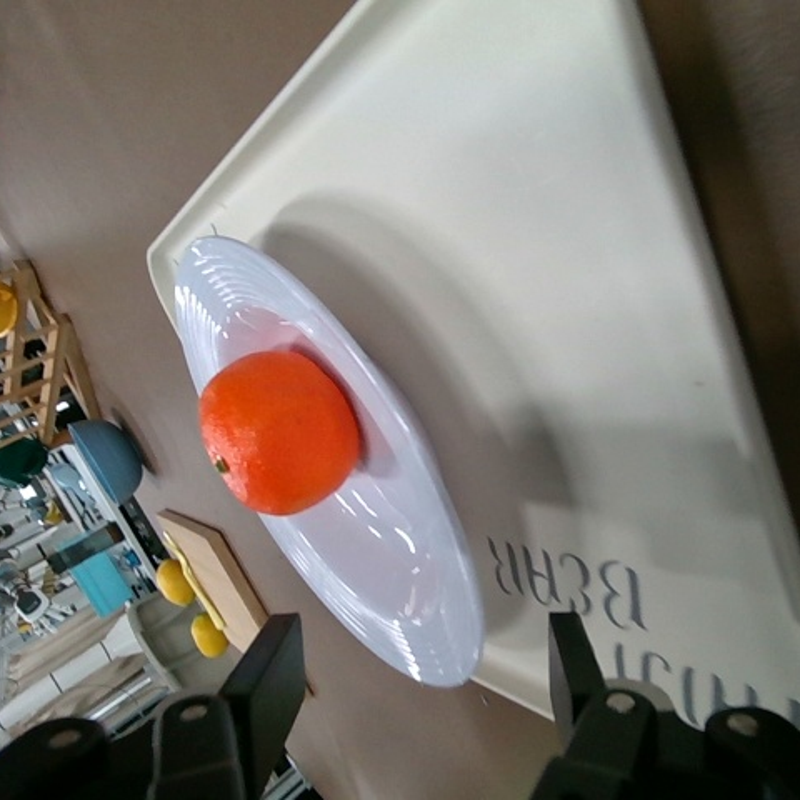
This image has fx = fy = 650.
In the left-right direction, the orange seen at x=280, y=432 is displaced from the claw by 6.6 cm left.
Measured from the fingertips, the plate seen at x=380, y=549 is 18.0 cm away.
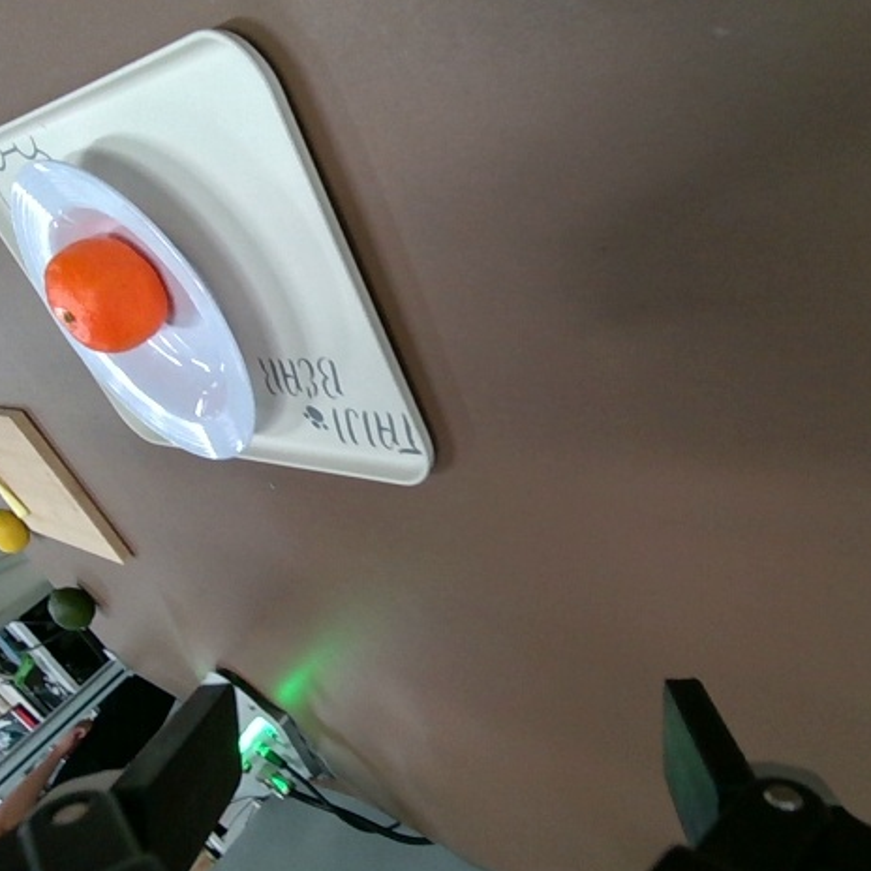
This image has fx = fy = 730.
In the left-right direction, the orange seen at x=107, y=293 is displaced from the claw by 23.9 cm left.
